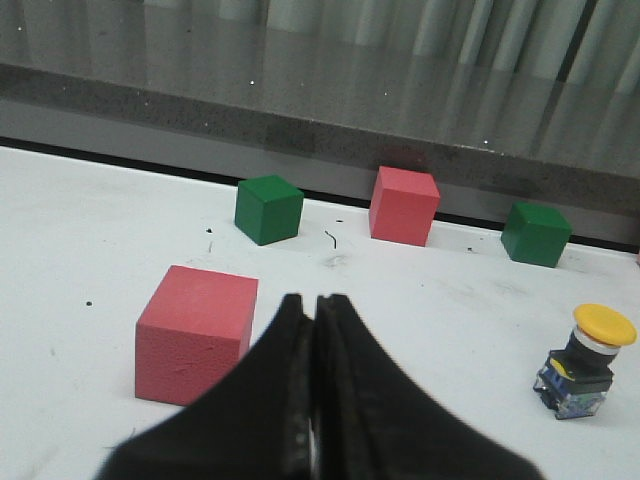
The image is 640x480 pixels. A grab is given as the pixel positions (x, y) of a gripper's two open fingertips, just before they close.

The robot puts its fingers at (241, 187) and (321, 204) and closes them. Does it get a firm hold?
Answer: No

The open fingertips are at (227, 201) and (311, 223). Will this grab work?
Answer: Yes

